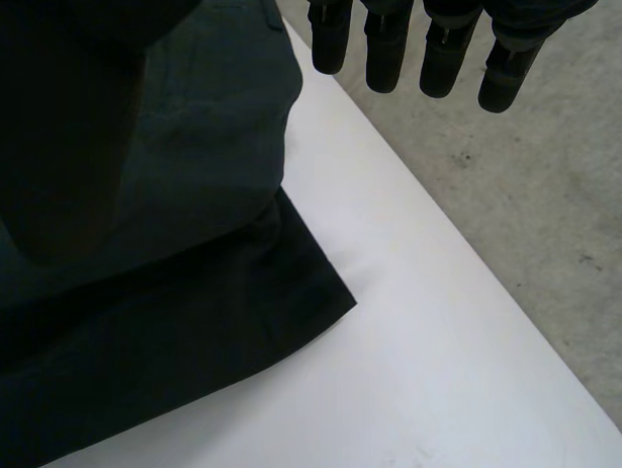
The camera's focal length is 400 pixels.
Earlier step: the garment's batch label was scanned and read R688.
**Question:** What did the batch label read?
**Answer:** The batch label read R688.

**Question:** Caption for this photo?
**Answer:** Robot hand above dark fabric on a table

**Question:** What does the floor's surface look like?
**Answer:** It is mottled, with small dark specks and marks.

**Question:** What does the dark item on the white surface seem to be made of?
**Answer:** It seems to be made of woven fabric.

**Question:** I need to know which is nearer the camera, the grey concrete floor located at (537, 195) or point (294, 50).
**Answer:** The grey concrete floor located at (537, 195).

